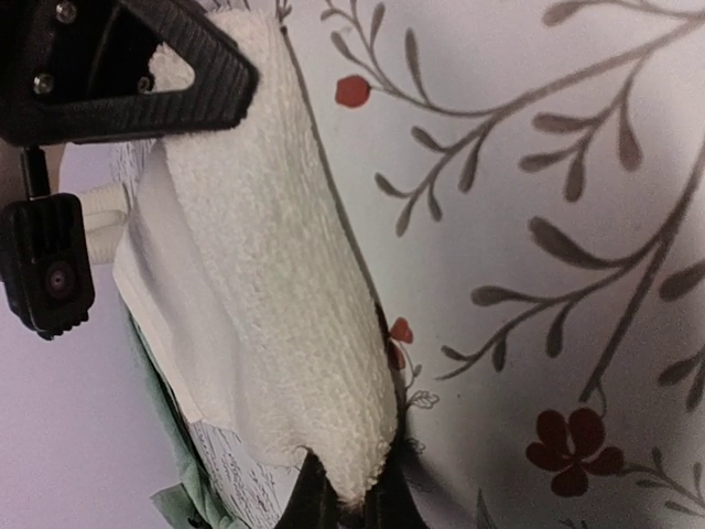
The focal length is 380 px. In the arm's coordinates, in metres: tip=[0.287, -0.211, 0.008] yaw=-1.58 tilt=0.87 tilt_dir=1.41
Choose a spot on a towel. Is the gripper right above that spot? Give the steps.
Towel: at (243, 287)
Where the gripper would land: (368, 437)
Offset right in the picture ≈ -0.016 m
Offset up in the picture ≈ 0.048 m
Picture right, in the arm's axes = (cos(yaw), sin(yaw)) = (cos(-1.58), sin(-1.58)) = (-0.009, -1.000)
Picture up, in the arm's axes = (-sin(yaw), cos(yaw)) = (1.000, -0.009)
Move = offset right × picture right + offset up × picture up = -0.016 × (-0.009, -1.000) + 0.048 × (1.000, -0.009) = (0.048, 0.016) m
Target = tip + move = (0.287, -0.211) + (0.048, 0.016) = (0.335, -0.195) m
Distance to move = √(0.048² + 0.016²) = 0.051 m
Lined up (within 0.02 m)? 0.051 ≥ 0.02, so no
